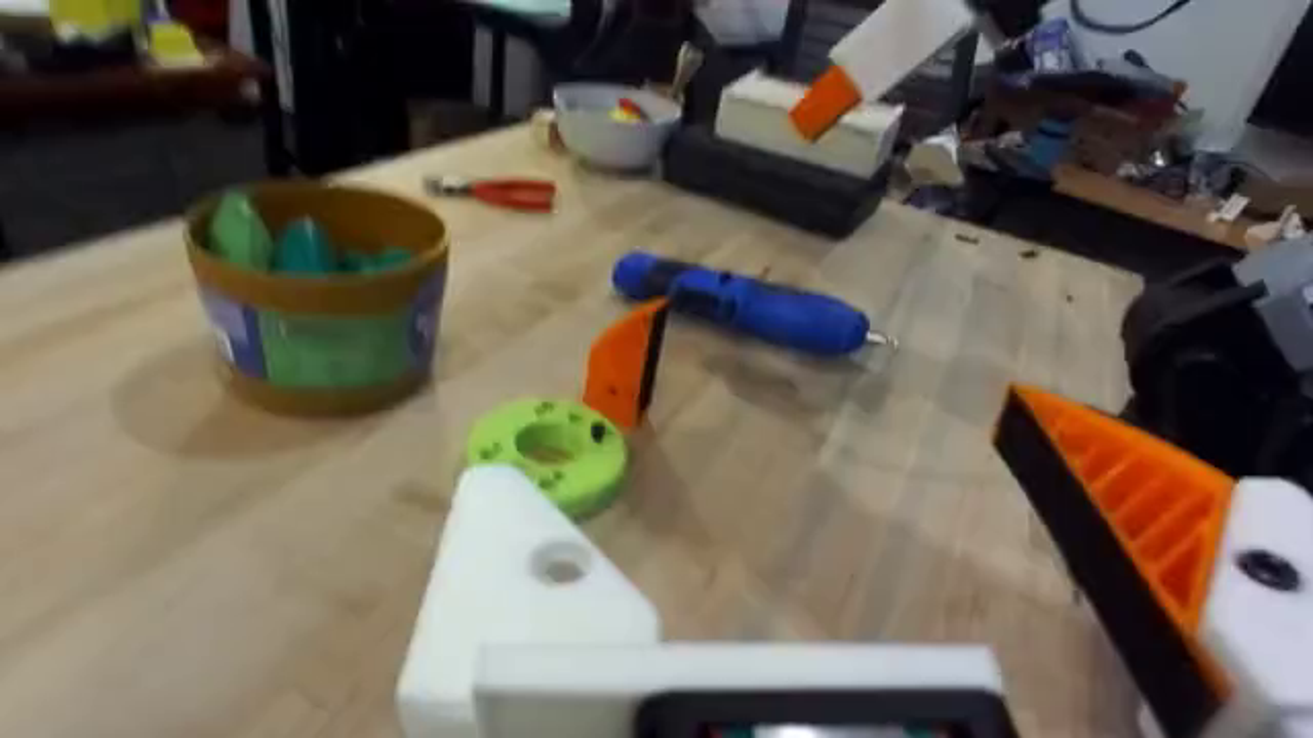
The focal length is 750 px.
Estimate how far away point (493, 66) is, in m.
2.66
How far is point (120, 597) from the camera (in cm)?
31.7
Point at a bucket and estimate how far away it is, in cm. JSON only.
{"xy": [325, 337], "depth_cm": 39.5}
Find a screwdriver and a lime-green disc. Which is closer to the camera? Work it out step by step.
Screwdriver: pixel (794, 318), depth ~ 56.5 cm
Lime-green disc: pixel (548, 437), depth ~ 43.3 cm
Comparison: 43.3 < 56.5
Answer: lime-green disc
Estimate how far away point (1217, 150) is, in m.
1.82
